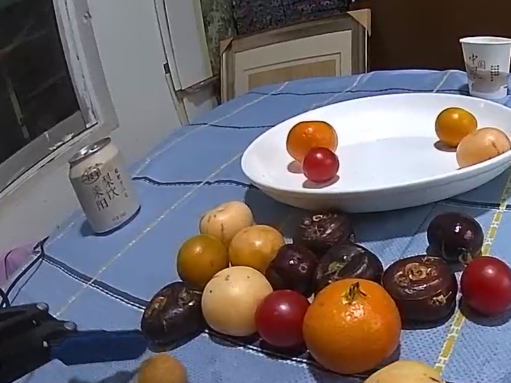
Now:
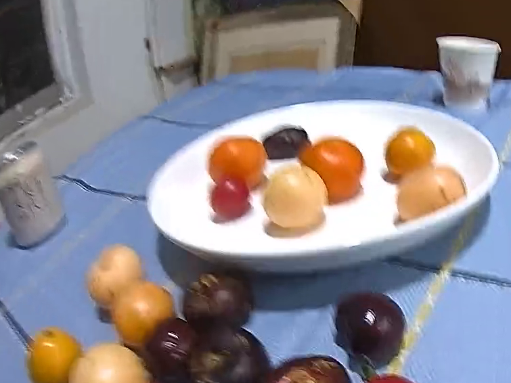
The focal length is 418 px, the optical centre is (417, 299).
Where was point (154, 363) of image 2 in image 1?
[279, 279]
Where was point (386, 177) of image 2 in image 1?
[438, 146]
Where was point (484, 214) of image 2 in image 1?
out of view
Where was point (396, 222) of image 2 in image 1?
[460, 168]
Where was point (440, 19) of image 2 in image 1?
[446, 23]
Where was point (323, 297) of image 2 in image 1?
[407, 229]
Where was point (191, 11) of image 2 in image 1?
[205, 34]
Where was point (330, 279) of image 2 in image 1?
[413, 212]
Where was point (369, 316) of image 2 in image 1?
[457, 228]
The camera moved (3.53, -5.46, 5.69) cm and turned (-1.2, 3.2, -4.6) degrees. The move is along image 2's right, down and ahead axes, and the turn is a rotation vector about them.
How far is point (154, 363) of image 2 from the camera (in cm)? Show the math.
Match in image 1: (279, 279)
Lens distortion: too large to triangulate
Depth ≈ 17.1 cm
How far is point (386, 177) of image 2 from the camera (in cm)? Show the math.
Match in image 1: (438, 146)
Lens distortion: too large to triangulate
Depth ≈ 31.5 cm
